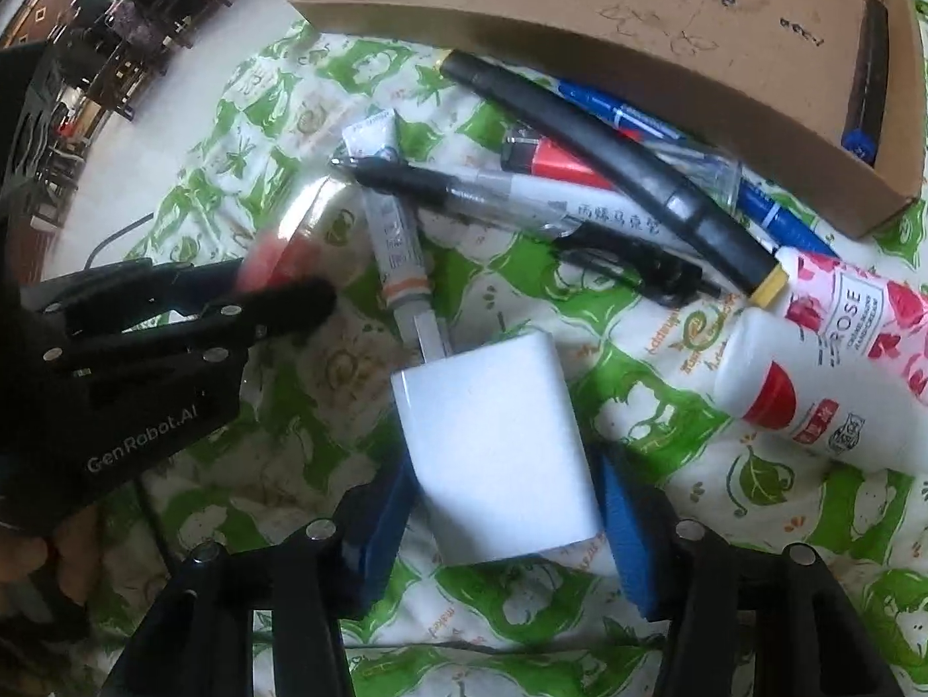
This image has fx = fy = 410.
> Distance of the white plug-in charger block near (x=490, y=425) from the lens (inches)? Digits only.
3.8
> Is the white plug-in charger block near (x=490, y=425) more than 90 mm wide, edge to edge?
No.
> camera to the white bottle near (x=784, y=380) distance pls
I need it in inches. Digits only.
3.0
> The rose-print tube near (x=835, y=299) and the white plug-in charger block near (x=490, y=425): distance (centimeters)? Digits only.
10.0
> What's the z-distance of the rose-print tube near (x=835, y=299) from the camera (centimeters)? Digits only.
8.2
